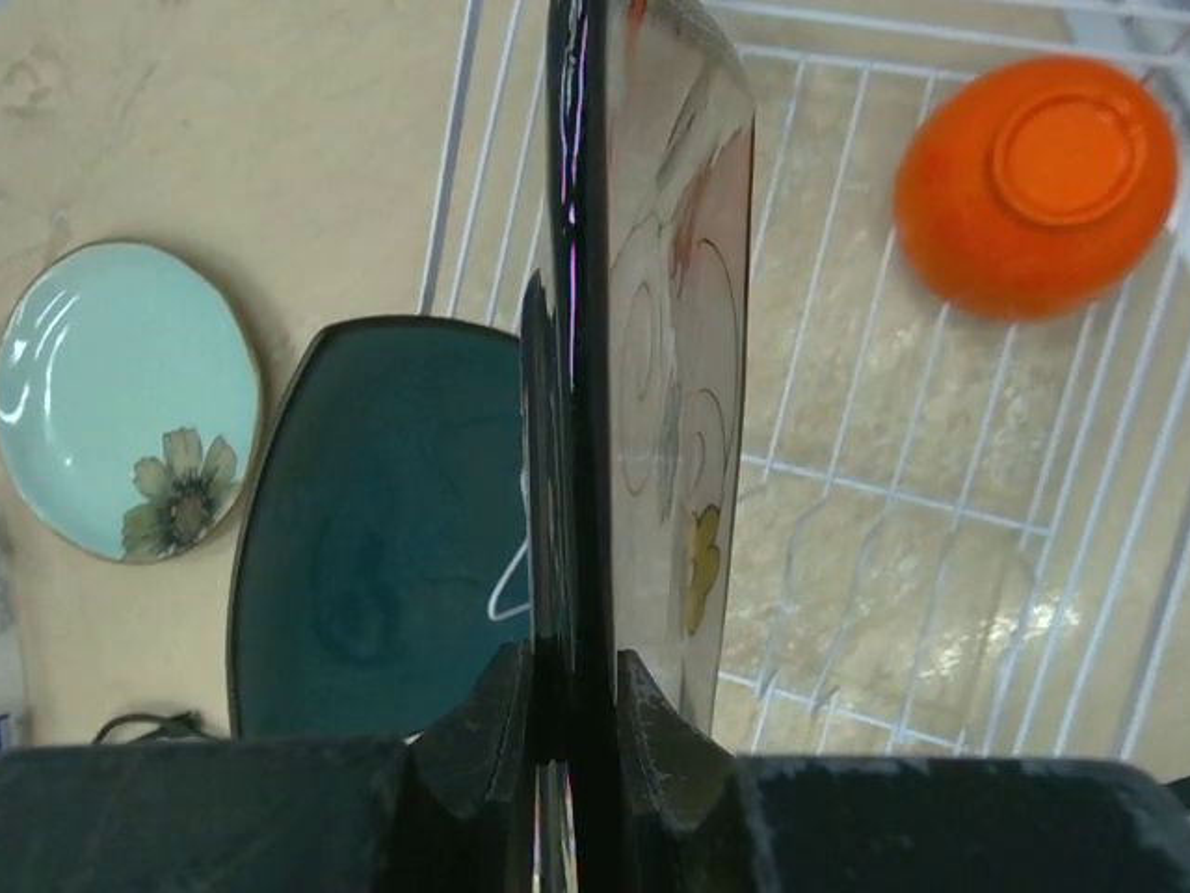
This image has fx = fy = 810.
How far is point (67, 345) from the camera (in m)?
0.511
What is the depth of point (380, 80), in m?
0.456
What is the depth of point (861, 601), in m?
0.409
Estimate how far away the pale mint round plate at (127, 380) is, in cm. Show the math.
Actual size ≈ 19.6 cm
Opposite edges: (126, 242), (126, 560)
Apparent size = 560 - 242 = 318 px
Depth = focal length × actual size / apparent size = 810 × 19.6 / 318 = 49.9 cm
